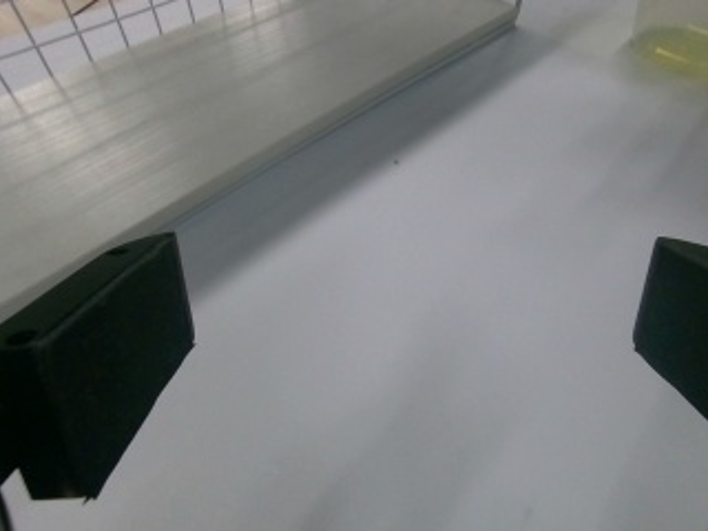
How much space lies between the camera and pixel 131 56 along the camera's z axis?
31.6 centimetres

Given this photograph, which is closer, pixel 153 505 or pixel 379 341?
pixel 153 505

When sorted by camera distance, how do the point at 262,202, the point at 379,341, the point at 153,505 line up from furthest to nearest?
1. the point at 262,202
2. the point at 379,341
3. the point at 153,505

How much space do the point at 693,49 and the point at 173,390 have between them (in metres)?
0.393

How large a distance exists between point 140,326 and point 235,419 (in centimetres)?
10.7

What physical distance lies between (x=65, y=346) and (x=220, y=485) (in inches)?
4.54

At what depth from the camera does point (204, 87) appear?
0.290 metres

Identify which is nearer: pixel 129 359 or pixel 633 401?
pixel 129 359

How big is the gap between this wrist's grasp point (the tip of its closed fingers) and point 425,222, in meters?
0.129

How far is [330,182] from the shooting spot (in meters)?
0.257

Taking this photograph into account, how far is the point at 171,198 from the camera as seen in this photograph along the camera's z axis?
0.229 m

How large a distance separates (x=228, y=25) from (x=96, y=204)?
0.602 ft

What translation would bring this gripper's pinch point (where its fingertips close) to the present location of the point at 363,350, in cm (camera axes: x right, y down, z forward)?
(-1.2, 3.2, 8.1)

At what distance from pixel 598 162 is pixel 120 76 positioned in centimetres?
28.9

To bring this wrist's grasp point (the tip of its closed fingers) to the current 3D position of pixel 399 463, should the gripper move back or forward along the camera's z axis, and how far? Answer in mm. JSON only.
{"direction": "forward", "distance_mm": 53}

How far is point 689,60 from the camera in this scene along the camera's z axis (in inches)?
12.91

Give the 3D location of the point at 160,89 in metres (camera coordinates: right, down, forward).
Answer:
(-0.114, -0.104, 0.290)

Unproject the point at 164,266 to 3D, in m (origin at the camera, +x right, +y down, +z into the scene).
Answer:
(-0.033, 0.000, 0.087)

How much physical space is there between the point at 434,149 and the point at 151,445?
0.203 m

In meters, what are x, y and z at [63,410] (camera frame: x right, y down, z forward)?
(-0.037, 0.019, 0.063)

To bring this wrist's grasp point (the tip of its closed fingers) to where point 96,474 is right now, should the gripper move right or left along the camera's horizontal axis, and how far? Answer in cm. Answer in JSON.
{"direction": "left", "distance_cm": 5.2}

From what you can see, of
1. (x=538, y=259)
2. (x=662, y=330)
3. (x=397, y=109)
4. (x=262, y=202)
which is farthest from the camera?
(x=397, y=109)

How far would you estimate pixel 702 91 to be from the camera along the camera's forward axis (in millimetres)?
312

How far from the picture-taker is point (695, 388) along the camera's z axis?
0.222 ft

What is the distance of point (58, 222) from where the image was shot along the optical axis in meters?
0.222

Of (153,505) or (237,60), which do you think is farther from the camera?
(237,60)

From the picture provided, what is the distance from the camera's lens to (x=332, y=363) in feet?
0.618
